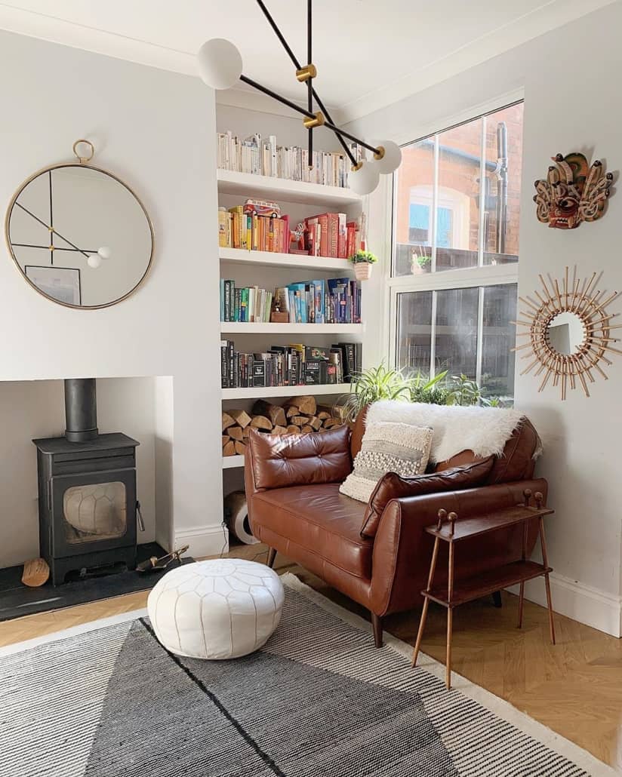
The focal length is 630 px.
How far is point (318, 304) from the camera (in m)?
4.117
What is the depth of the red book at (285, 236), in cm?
398.8
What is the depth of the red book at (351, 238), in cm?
418.8
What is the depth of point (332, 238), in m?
4.141
